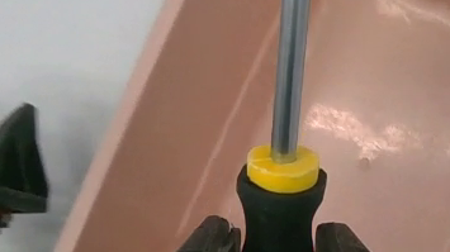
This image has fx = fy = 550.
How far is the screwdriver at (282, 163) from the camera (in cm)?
12.6
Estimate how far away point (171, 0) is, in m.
0.276
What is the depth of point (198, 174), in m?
0.363
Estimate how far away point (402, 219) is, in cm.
37.2
